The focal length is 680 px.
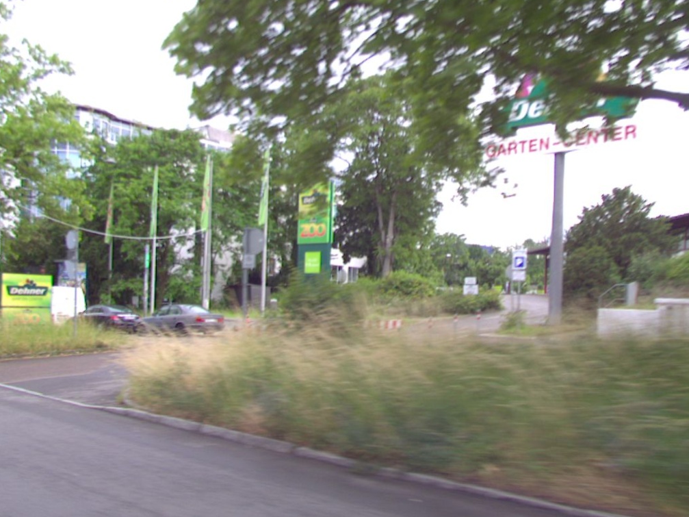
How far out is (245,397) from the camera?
8336 mm

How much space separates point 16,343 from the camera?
67.6ft

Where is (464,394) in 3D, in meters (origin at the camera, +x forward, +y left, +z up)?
(6.62, -1.19, -1.30)

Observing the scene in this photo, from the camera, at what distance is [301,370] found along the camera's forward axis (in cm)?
802

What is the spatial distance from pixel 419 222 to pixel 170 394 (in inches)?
1743

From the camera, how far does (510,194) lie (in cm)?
1055

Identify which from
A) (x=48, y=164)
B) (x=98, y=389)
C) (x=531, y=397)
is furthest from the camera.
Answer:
(x=48, y=164)

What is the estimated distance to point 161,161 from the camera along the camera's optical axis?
153ft

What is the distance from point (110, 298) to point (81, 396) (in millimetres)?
32782

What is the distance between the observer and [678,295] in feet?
75.3

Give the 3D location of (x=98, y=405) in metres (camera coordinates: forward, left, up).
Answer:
(11.22, 4.01, -2.35)

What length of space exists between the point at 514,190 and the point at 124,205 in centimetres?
3555

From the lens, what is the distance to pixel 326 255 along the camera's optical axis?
33103 millimetres

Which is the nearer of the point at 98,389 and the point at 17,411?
the point at 17,411

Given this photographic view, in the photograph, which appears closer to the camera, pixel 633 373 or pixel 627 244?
pixel 633 373

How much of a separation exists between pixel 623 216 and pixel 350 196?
28747 mm

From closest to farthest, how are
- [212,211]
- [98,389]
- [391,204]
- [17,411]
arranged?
[17,411] < [98,389] < [212,211] < [391,204]

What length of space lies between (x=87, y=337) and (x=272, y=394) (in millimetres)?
15283

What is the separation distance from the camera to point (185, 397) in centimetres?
902

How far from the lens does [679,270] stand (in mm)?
23216

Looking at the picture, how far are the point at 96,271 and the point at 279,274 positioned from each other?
93.7 ft

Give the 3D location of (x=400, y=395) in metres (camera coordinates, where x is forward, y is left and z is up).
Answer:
(6.86, -0.57, -1.35)

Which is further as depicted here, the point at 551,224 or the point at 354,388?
the point at 551,224
